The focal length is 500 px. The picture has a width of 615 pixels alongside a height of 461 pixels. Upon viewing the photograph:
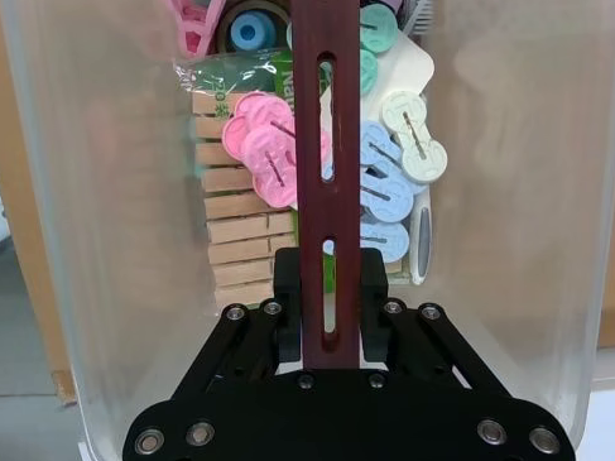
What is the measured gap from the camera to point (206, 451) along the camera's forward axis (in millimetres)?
108

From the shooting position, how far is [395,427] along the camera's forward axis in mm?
112

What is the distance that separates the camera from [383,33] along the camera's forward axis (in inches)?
10.34

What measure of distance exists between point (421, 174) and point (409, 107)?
0.038 meters

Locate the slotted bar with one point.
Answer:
(325, 99)

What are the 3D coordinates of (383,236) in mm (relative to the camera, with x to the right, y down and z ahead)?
(43, 3, 282)

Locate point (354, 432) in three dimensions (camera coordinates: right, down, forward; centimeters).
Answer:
(1.0, 4.5, 11.1)

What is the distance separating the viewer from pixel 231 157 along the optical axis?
0.900 feet

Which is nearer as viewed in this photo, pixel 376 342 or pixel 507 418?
pixel 507 418

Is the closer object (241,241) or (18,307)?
(241,241)

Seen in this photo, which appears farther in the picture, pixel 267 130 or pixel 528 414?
pixel 267 130

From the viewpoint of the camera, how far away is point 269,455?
4.20 inches

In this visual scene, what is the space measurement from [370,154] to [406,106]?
3.3 centimetres

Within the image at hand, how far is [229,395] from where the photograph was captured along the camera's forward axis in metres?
0.121

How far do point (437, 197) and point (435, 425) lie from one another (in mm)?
238

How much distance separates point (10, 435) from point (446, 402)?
3.747ft

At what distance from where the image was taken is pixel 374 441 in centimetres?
10.9

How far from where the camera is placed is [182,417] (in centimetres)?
11.6
